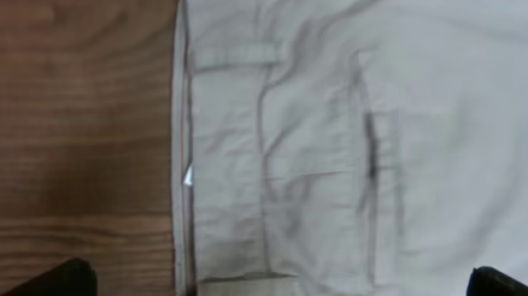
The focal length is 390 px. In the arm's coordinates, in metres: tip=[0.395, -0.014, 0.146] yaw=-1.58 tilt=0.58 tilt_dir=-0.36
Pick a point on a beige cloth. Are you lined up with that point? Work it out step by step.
Beige cloth: at (420, 99)
Spot straight below the gripper: (229, 221)
Error right in the image ≈ 0.112 m
Error up in the image ≈ 0.074 m
Image right, in the arm's axes = (cos(yaw), sin(yaw)) = (cos(-1.58), sin(-1.58)) = (-0.009, -1.000)
Image up, in the arm's axes = (-sin(yaw), cos(yaw)) = (1.000, -0.009)
Move = error right × image right + error up × image up = 0.112 × (-0.009, -1.000) + 0.074 × (1.000, -0.009) = (0.073, -0.113) m
New position = tip + move = (0.395, -0.014) + (0.073, -0.113) = (0.468, -0.127) m
Distance to move = √(0.073² + (-0.113)²) = 0.135 m
Lined up (within 0.02 m)? 0.135 ≥ 0.02, so no
